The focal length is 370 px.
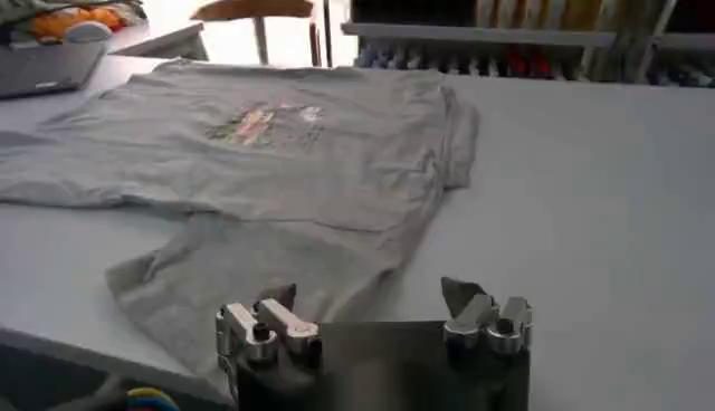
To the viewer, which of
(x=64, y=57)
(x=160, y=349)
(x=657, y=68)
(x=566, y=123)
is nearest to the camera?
(x=160, y=349)

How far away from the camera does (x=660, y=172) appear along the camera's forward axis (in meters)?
0.385

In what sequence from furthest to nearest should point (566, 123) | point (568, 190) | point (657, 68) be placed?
1. point (657, 68)
2. point (566, 123)
3. point (568, 190)

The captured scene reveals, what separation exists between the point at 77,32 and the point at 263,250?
1.004 metres

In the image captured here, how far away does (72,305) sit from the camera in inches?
10.37

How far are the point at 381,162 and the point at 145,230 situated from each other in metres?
0.237

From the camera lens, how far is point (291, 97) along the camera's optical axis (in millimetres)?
570

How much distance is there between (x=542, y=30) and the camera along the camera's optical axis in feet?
3.870

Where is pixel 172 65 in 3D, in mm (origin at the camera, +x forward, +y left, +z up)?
(720, 371, 289)

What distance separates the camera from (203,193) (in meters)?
0.362

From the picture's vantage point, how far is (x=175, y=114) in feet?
1.723

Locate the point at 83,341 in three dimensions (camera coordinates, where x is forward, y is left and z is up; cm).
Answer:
(24.0, 18.2, -8.4)

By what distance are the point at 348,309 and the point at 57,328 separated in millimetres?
197

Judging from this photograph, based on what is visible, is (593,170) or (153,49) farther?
(153,49)

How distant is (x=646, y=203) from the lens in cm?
34.1

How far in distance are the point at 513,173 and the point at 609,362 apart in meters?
0.211

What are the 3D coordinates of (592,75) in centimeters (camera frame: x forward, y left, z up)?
(129.5, -81.7, 48.5)

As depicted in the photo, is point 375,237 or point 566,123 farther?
point 566,123

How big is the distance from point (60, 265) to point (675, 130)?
0.674 metres

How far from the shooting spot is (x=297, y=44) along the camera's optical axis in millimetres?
2025

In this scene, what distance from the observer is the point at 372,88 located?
0.589m

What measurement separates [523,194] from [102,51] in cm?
93.5

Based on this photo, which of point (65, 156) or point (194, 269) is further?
point (65, 156)
